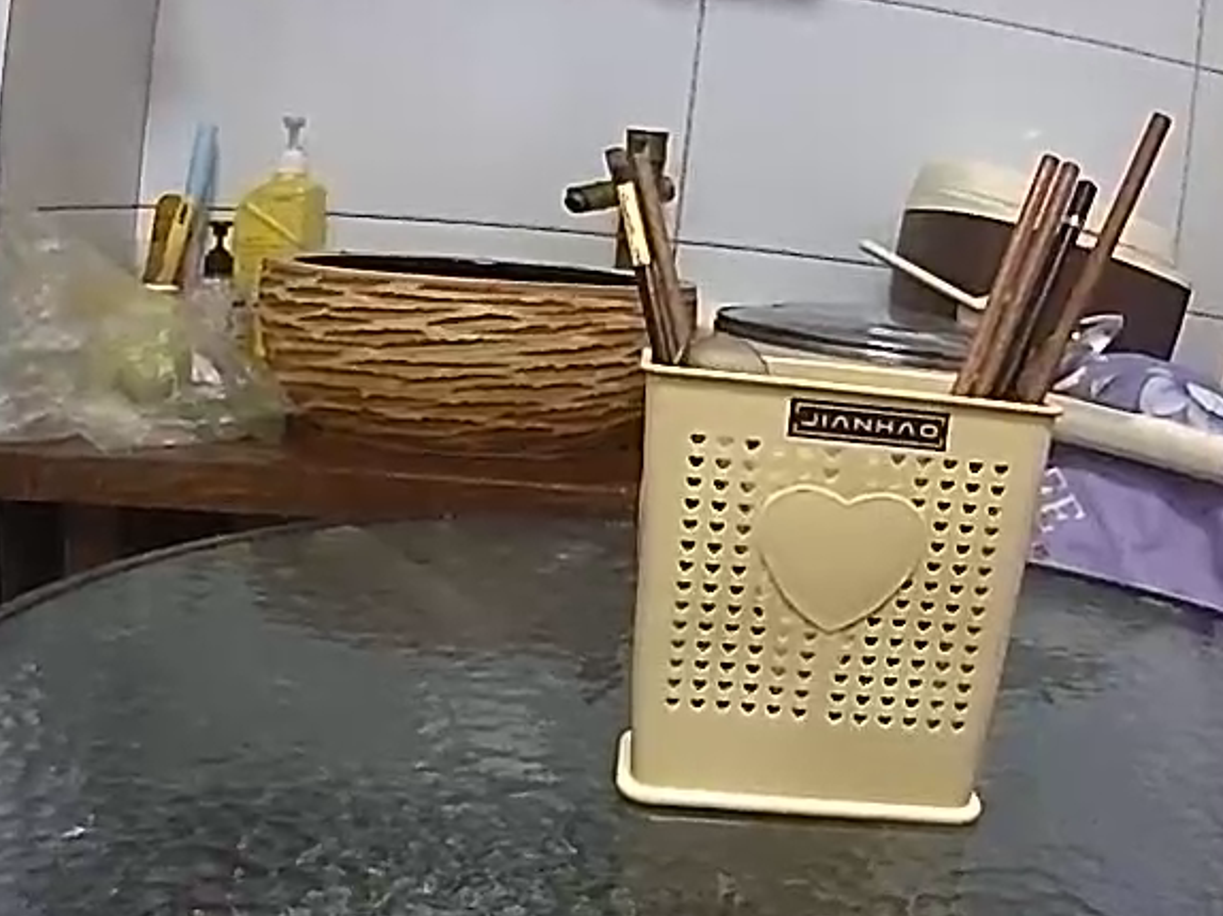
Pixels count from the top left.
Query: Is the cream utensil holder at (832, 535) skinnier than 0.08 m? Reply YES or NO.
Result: NO.
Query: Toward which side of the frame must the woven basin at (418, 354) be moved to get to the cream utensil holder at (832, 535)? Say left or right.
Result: Right.
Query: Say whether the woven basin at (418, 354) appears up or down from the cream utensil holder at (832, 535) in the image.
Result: Up.
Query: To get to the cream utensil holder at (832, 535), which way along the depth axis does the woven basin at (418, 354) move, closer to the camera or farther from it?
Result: Closer.
